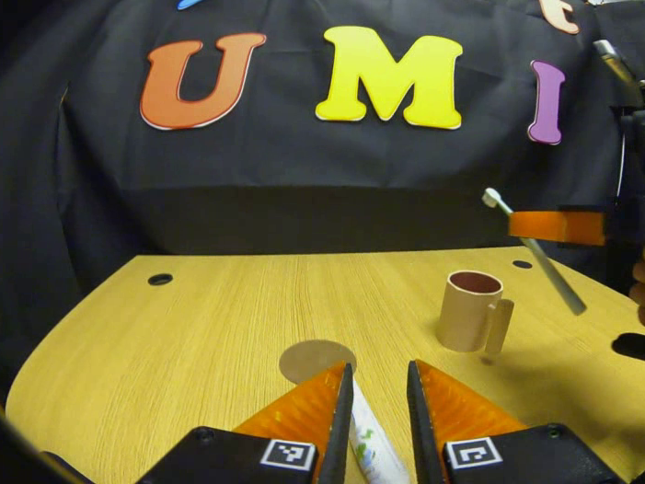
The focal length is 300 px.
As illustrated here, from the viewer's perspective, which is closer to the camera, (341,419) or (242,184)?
(341,419)

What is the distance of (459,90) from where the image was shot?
0.570 meters

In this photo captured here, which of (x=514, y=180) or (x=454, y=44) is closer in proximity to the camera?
(x=454, y=44)

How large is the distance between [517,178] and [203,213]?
800mm

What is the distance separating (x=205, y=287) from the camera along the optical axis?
19.45 inches

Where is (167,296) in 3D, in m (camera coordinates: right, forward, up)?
(-0.279, 0.452, -0.104)

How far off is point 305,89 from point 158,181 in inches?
15.52

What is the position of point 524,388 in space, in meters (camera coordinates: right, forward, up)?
(0.208, 0.220, -0.185)

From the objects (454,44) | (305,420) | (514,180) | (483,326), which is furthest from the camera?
(514,180)

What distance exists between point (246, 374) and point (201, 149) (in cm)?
51.2

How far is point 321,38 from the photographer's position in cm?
52.1

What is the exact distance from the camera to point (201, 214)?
61.1 centimetres

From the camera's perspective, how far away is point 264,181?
0.606 metres

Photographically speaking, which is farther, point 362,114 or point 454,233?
point 454,233

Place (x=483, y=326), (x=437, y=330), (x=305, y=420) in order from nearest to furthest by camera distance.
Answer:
(x=305, y=420) < (x=483, y=326) < (x=437, y=330)

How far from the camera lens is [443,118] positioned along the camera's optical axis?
59.4cm

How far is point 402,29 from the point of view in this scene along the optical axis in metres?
0.515

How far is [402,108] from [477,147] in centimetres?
22.2

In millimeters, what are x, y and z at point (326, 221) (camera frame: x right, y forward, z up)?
(7, 648, 52)

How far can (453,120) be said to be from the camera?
1.954 ft

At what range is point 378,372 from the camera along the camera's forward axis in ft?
0.937

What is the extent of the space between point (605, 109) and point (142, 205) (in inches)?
58.95

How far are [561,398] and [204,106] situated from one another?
0.821m
